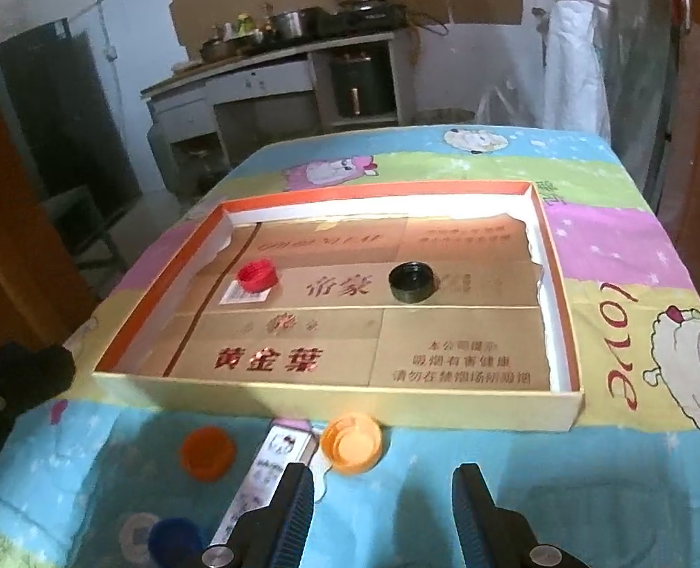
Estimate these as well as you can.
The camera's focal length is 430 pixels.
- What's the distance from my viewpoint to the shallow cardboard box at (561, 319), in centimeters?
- 22.1cm.
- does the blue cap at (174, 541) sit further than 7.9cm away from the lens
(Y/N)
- Y.
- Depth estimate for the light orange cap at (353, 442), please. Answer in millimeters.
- 203mm.
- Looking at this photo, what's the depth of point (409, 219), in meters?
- 0.377m.
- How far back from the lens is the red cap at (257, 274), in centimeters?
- 32.7cm.
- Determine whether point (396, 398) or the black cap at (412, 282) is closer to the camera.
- Point (396, 398).
